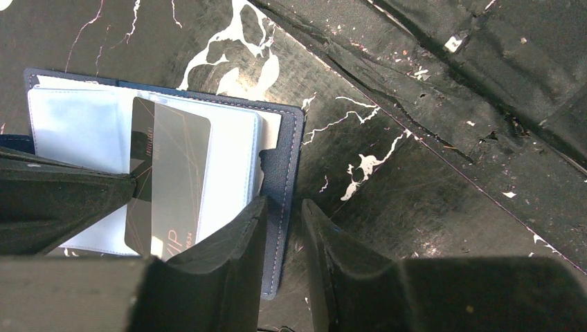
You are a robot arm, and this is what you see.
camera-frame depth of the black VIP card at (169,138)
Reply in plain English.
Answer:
In camera coordinates, the black VIP card at (169,138) has a depth of 14.7 cm.
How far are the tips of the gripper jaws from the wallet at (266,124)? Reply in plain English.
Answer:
Measured at the fingertips, my distance to the wallet at (266,124) is 4.0 cm.
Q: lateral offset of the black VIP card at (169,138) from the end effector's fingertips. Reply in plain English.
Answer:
The left/right displacement of the black VIP card at (169,138) relative to the tool tip is 5.6 cm to the left.
